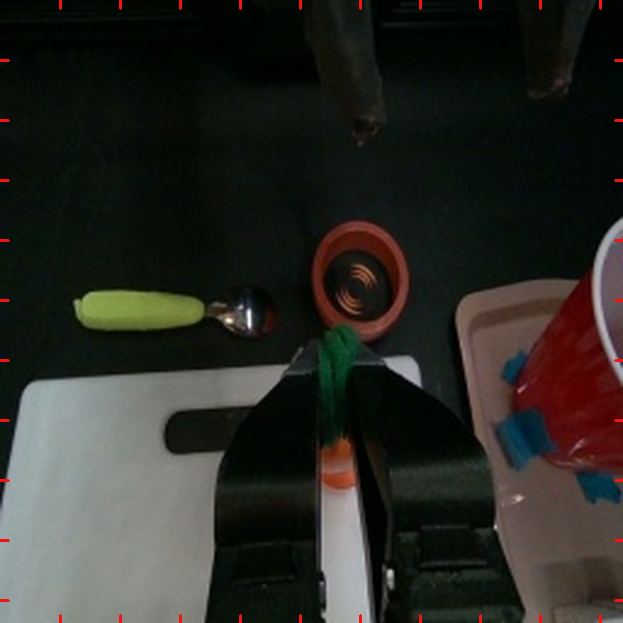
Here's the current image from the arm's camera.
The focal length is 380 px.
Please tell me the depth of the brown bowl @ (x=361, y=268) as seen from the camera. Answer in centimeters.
28.8 centimeters.
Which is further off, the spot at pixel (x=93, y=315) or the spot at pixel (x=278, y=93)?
The spot at pixel (x=278, y=93).
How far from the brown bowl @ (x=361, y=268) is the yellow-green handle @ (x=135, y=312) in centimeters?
16.5 centimeters.
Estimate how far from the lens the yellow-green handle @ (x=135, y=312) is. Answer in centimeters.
26.8 centimeters.
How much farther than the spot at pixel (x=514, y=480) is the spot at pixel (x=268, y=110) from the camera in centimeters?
10.1 centimeters.
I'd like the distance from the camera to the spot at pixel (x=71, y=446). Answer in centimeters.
24.9 centimeters.
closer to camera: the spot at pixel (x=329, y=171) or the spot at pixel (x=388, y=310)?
The spot at pixel (x=388, y=310).
